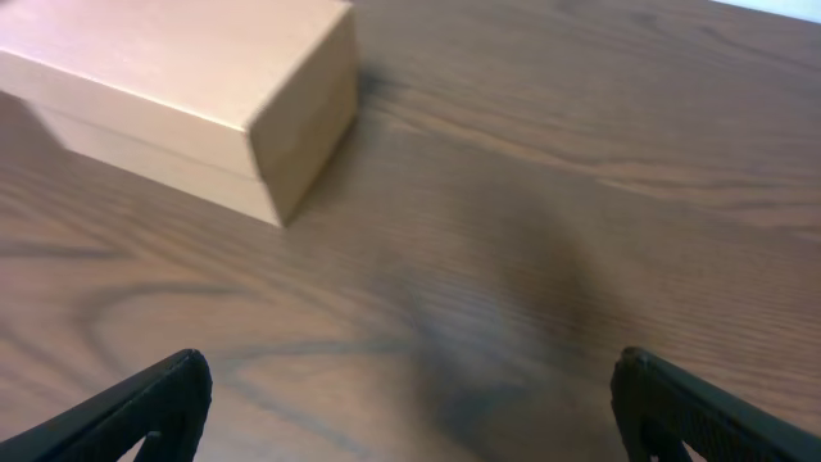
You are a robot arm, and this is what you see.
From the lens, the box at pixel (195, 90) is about 22.3 centimeters away.
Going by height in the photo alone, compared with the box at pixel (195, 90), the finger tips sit lower.
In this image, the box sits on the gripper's left.
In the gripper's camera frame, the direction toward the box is up.
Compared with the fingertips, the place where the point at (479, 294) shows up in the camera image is higher.
